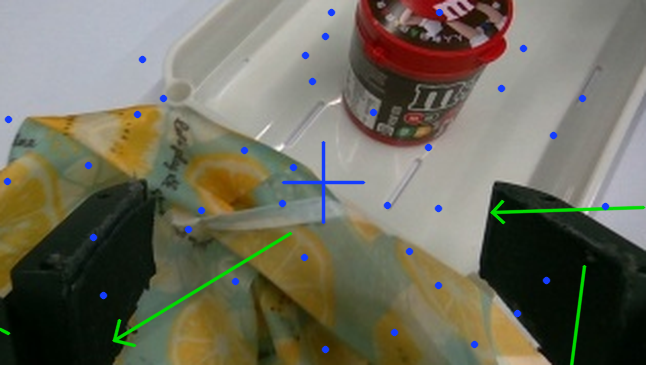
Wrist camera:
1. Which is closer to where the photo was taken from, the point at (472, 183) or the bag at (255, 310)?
the bag at (255, 310)
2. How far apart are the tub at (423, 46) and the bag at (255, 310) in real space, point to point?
12.8 centimetres
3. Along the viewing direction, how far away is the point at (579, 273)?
7.5 centimetres
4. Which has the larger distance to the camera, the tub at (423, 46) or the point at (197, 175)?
the tub at (423, 46)
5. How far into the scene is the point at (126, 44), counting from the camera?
27.9 centimetres
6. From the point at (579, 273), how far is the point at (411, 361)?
7.2 centimetres
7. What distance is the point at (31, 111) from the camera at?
25.5 centimetres
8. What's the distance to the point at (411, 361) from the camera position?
13.5 centimetres
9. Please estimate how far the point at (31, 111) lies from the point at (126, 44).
7.2 centimetres
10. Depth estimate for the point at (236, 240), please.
15.6 centimetres
